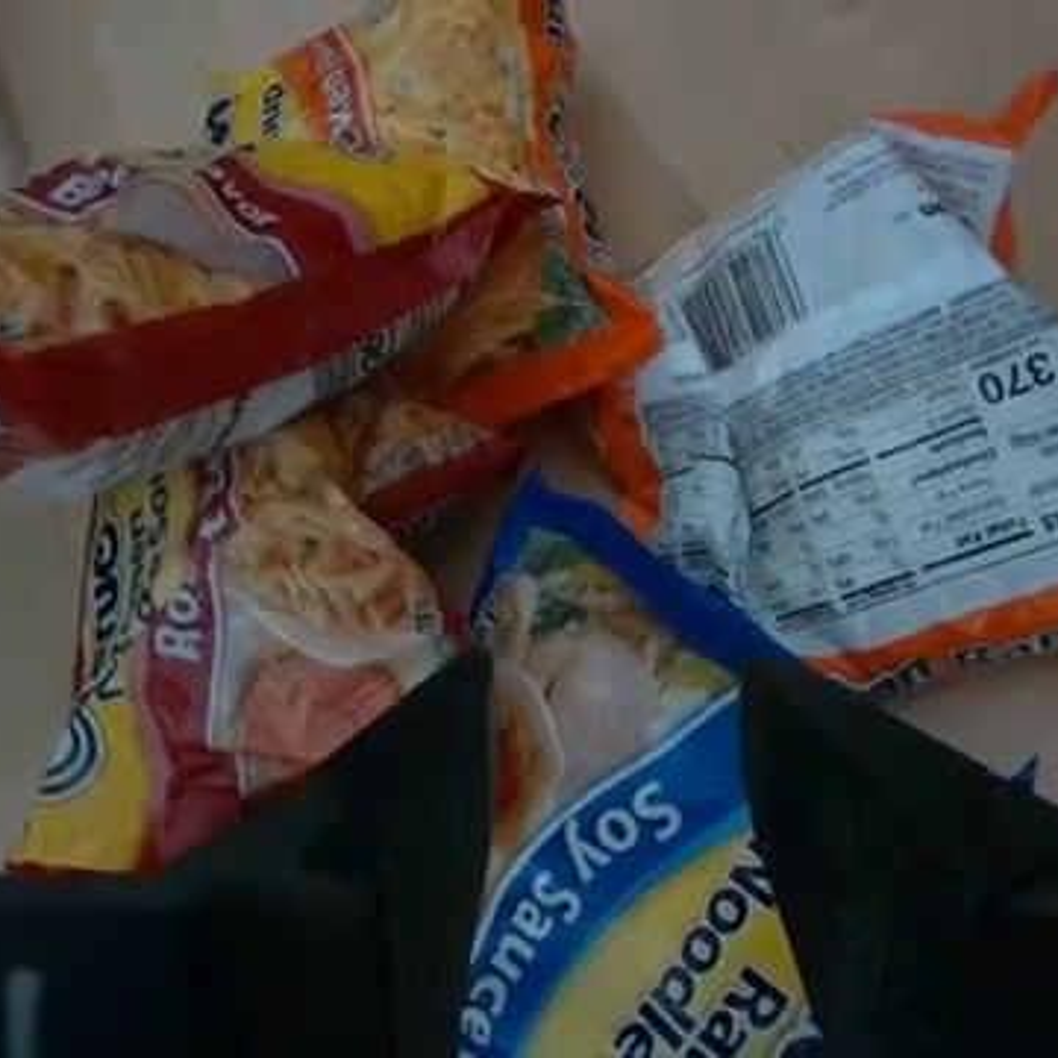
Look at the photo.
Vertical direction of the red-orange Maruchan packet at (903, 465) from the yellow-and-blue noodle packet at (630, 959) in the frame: up
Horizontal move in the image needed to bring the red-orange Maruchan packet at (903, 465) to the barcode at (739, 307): left.
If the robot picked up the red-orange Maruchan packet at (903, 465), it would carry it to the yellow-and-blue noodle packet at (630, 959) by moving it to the left in the frame.
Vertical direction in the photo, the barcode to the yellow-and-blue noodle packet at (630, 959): down.
